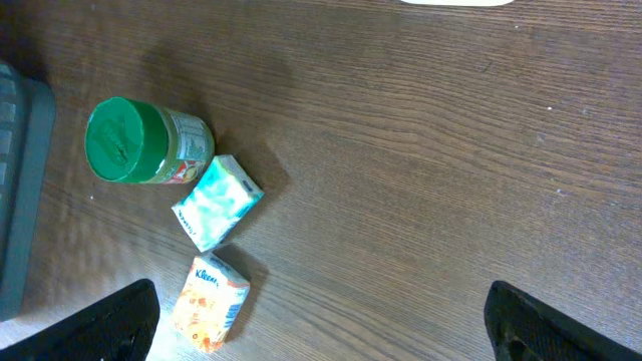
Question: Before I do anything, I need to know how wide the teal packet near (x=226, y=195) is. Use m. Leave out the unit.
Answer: 0.046

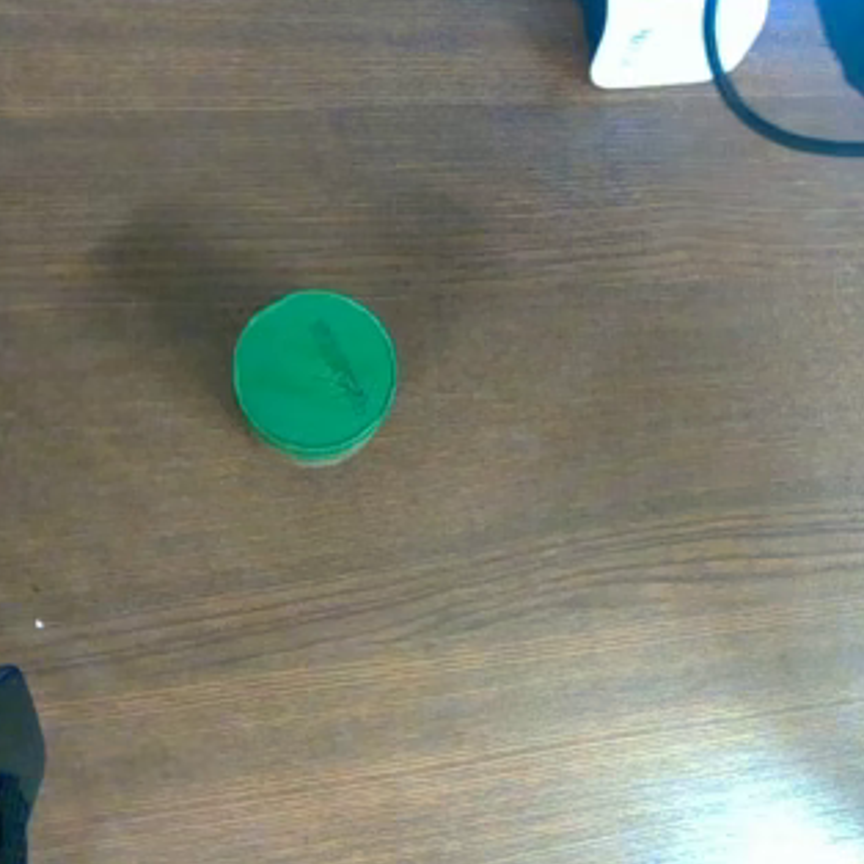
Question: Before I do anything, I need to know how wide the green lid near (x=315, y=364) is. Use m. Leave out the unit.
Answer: 0.064

